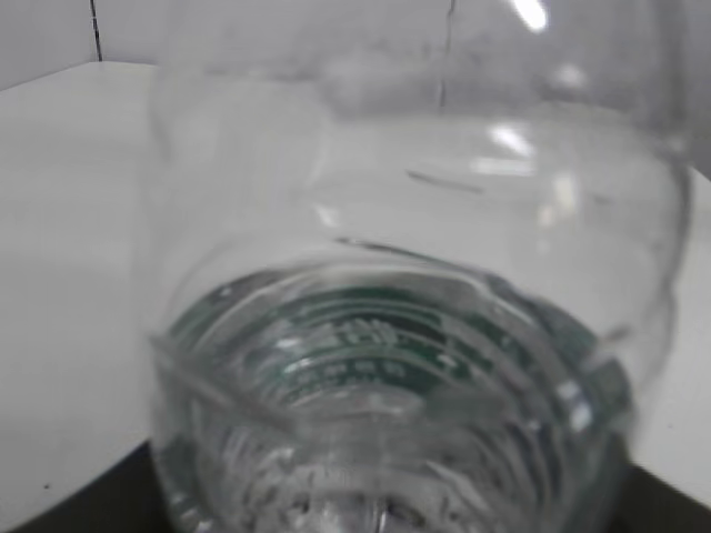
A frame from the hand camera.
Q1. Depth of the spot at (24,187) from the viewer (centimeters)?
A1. 34.0 cm.

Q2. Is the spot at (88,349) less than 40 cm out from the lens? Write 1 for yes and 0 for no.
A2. 1

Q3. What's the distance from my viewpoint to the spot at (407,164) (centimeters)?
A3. 41.1 cm.

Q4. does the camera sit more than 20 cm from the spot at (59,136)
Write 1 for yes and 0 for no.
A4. 1

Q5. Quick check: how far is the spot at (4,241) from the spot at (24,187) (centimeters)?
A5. 7.1 cm.

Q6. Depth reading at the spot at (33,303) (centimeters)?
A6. 24.1 cm.

